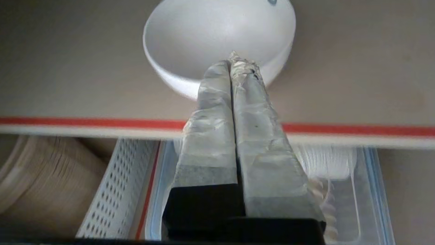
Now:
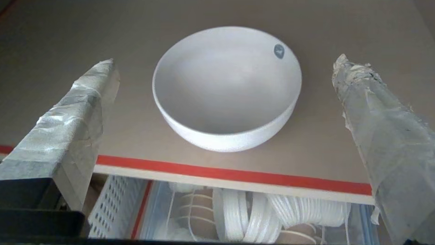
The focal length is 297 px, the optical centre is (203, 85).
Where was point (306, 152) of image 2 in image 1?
[304, 96]
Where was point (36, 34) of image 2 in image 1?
[28, 7]
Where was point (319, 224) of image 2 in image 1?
[325, 177]
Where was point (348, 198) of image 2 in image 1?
[348, 138]
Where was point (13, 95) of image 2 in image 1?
[11, 66]
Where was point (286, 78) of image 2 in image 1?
[279, 22]
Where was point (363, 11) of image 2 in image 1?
out of view
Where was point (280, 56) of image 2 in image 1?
[273, 2]
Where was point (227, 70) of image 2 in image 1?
[220, 23]
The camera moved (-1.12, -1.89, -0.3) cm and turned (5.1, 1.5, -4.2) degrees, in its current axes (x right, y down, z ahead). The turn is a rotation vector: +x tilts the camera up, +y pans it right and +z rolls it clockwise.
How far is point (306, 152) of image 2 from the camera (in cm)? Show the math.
Same point in image 1: (304, 96)
Lens distortion: small
Corrected for the turn = (304, 96) rotated by (-5.1, -1.5, 4.2) degrees = (294, 130)
Disparity in y = 130 - 152 = -22 px
Pixels from centre = 130 - 85 = 45 px
Depth = (focal length * move down - pixels from centre * move ahead) / disparity = (297 * (-1.89) - 45 * (-0.3)) / (-22) = (-561.33 - (-13.5)) / (-22) = -547.83 / (-22) = 24.9 cm
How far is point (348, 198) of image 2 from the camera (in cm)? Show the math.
Same point in image 1: (348, 138)
Lens distortion: small
Corrected for the turn = (348, 138) rotated by (-5.1, -1.5, 4.2) degrees = (336, 175)
Disparity in y = 175 - 198 = -23 px
Pixels from centre = 175 - 85 = 90 px
Depth = (focal length * move down - pixels from centre * move ahead) / disparity = (297 * (-1.89) - 90 * (-0.3)) / (-23) = (-561.33 - (-27)) / (-23) = -534.33 / (-23) = 23.2 cm
